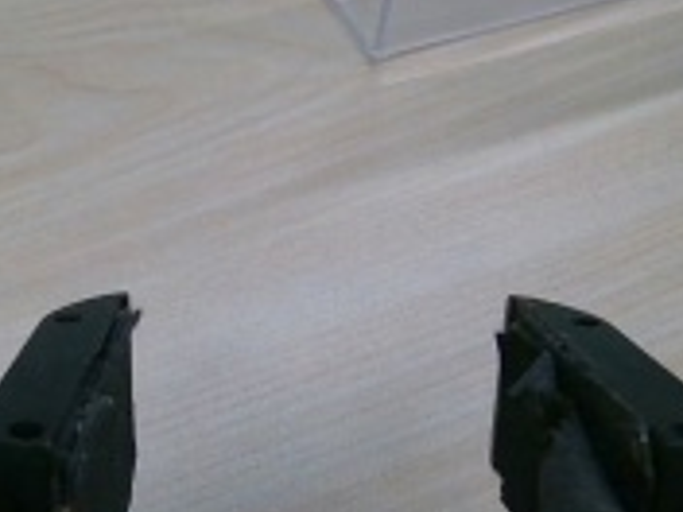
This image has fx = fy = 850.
**Is the spot at pixel x=122, y=250 less than 400 millimetres from the camera? Return a boolean.**
True

**How far does the camera sit from the spot at pixel x=545, y=277?**
178 millimetres

**So which is further, the spot at pixel x=494, y=157 or the spot at pixel x=21, y=316?**
The spot at pixel x=494, y=157

**For the log: distance between the spot at pixel x=572, y=83 and the spot at pixel x=669, y=440?**
152 millimetres

**Estimate how far from the lens the spot at pixel x=669, y=440 is.**
75 millimetres

**Find the distance between the spot at pixel x=60, y=401 and the camera.**
74 millimetres

**Tell me the distance from the viewpoint to the spot at pixel x=572, y=83.**
214 millimetres

**Taking depth into account, what's the distance between the spot at pixel x=21, y=316 and the spot at pixel x=545, y=277?**
105 millimetres

